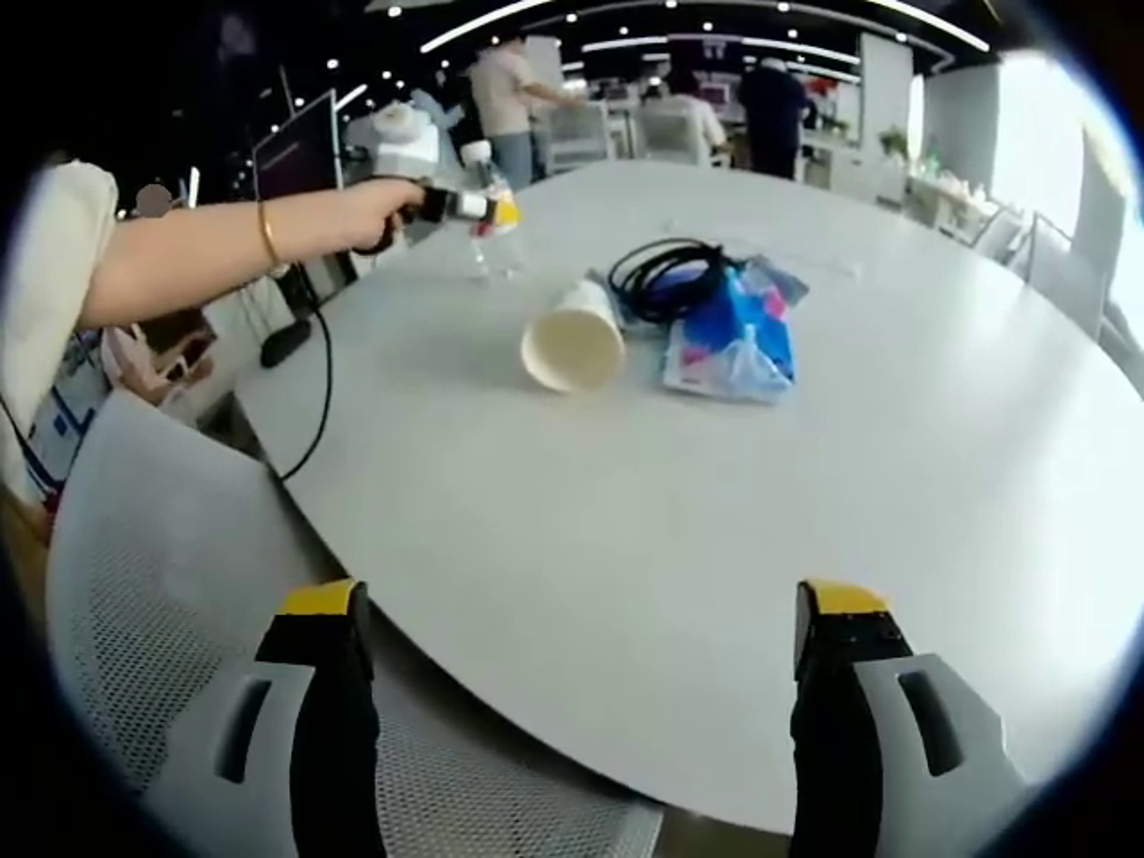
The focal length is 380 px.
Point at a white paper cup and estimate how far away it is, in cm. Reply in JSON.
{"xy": [569, 347], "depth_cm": 26.9}
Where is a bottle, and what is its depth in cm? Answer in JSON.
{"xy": [497, 260], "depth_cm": 42.2}
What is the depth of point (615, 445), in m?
0.247
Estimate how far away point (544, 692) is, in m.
0.149
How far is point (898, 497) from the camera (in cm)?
18.3
